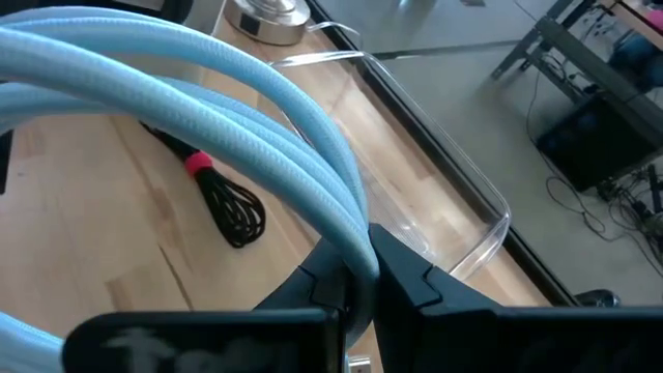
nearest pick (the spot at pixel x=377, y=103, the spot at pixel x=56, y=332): spot at pixel x=56, y=332
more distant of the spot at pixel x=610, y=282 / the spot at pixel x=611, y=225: spot at pixel x=611, y=225
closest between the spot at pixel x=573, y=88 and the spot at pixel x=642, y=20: spot at pixel x=642, y=20
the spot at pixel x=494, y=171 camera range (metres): 2.03
